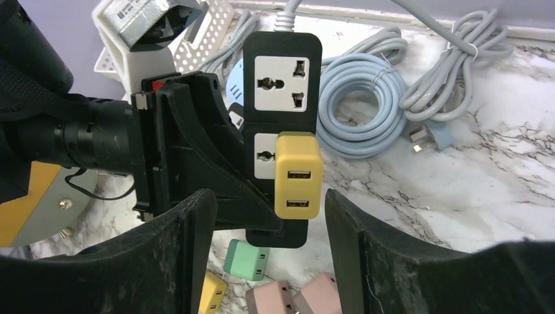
> is the yellow plug at x=299, y=160 left of the jaws
No.
> Is the yellow plug at x=299, y=160 beyond where the jaws end up after a 3 centimetres advance along their pointing direction?
No.
